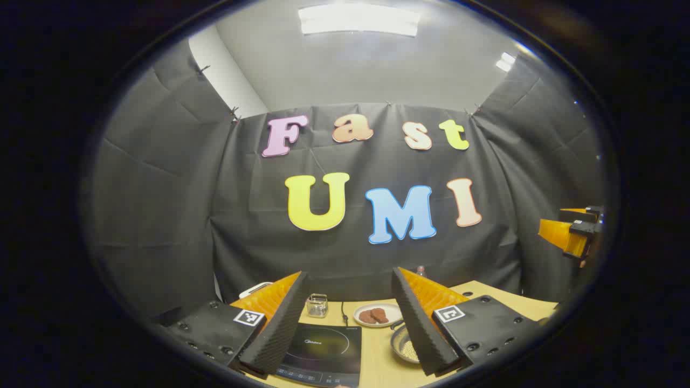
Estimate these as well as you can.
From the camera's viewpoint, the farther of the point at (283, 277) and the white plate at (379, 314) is the point at (283, 277).
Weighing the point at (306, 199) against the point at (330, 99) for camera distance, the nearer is the point at (306, 199).
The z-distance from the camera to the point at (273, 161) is 98.1 cm.
